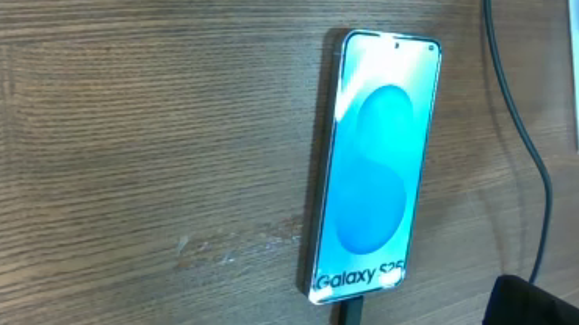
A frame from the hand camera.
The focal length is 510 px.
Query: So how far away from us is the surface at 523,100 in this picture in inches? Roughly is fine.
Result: That's 14 in.
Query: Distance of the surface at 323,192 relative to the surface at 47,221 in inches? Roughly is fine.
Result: About 5 in, straight-line.
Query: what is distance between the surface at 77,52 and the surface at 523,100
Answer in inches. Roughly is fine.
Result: Looks like 12 in.
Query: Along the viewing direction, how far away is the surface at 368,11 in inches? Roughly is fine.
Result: I'd estimate 10 in.
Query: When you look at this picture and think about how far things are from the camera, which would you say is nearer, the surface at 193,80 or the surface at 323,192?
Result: The surface at 193,80 is closest.
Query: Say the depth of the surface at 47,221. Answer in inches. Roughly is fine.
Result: Depth: 8 in.
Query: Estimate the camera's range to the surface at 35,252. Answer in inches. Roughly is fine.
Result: Roughly 8 in from the viewpoint.
